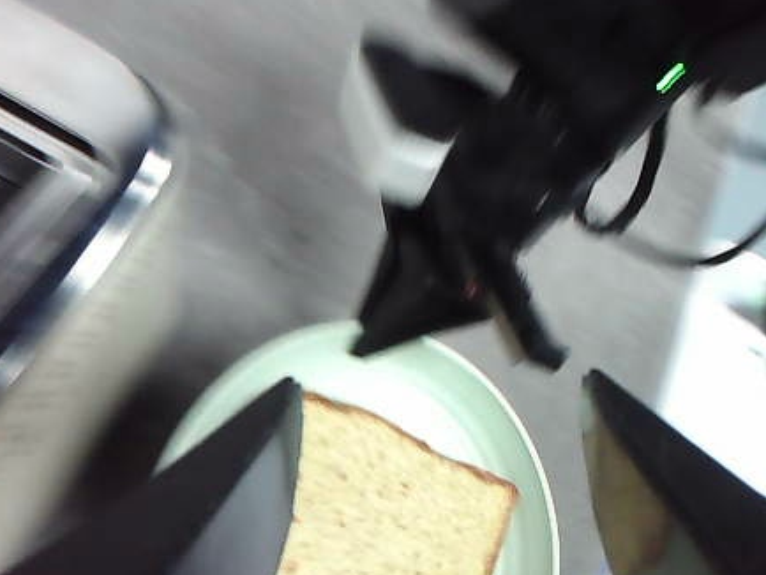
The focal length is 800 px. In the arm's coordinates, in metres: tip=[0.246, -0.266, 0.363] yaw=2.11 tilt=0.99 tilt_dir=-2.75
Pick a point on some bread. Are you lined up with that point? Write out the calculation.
Bread: pixel (387, 530)
Spot straight below the gripper: below the picture
Offset right in the picture ≈ 0.036 m
Offset up in the picture ≈ 0.047 m
Picture right, in the arm's axes = (cos(yaw), sin(yaw)) = (cos(2.11), sin(2.11)) = (-0.513, 0.858)
Picture up, in the arm's axes = (-sin(yaw), cos(yaw)) = (-0.858, -0.513)
Move = offset right × picture right + offset up × picture up = 0.036 × (-0.513, 0.858) + 0.047 × (-0.858, -0.513) = (-0.059, 0.007) m
New position = tip + move = (0.246, -0.266) + (-0.059, 0.007) = (0.187, -0.259) m
Distance to move = √((-0.059)² + 0.007²) = 0.059 m
Lined up (within 0.02 m)? 0.059 ≥ 0.02, so no
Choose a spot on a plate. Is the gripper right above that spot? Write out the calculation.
Plate: pixel (528, 540)
Spot straight below the gripper: below the picture
Offset right in the picture ≈ 0.108 m
Offset up in the picture ≈ 0.046 m
Picture right, in the arm's axes = (cos(yaw), sin(yaw)) = (cos(2.11), sin(2.11)) = (-0.513, 0.858)
Picture up, in the arm's axes = (-sin(yaw), cos(yaw)) = (-0.858, -0.513)
Move = offset right × picture right + offset up × picture up = 0.108 × (-0.513, 0.858) + 0.046 × (-0.858, -0.513) = (-0.095, 0.069) m
New position = tip + move = (0.246, -0.266) + (-0.095, 0.069) = (0.151, -0.197) m
Distance to move = √((-0.095)² + 0.069²) = 0.117 m
Lined up (within 0.02 m)? 0.117 ≥ 0.02, so no
